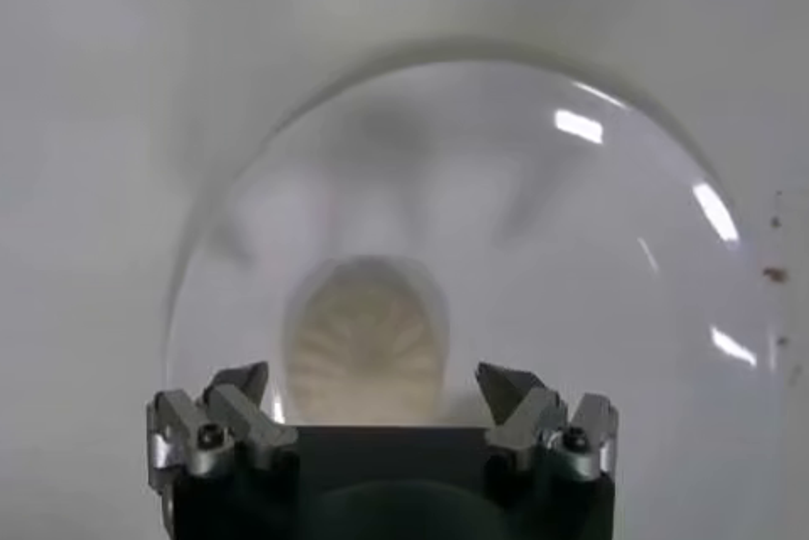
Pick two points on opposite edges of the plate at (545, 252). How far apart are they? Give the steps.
Real size ≈ 30.8 cm
Edges: (239, 182), (775, 379)
Size in the image = √((775 − 239)² + (379 − 182)²) = 571 px
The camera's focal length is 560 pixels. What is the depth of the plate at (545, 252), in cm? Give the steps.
Distance from the camera = focal length × real size / size in the image = 560 × 30.8 / 571 = 30.2 cm
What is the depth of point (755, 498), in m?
0.305
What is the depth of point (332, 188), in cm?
28.3
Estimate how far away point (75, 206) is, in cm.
28.9
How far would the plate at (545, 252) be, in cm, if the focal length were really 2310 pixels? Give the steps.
Distance from the camera = focal length × real size / size in the image = 2310 × 30.8 / 571 = 124.6 cm
